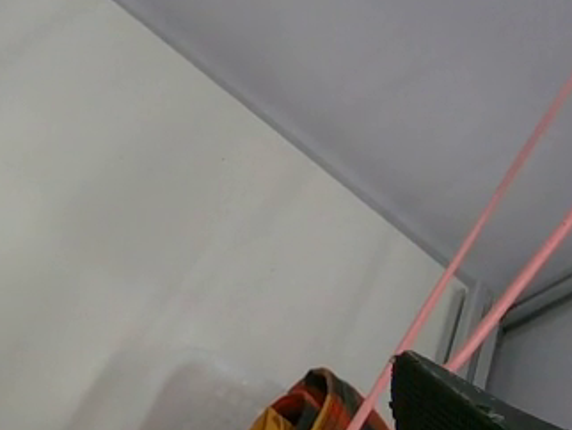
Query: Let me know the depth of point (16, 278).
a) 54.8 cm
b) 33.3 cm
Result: a
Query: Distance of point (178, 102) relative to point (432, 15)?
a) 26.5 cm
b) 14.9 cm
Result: a
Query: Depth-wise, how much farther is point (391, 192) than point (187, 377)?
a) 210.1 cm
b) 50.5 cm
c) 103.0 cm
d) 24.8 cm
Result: d
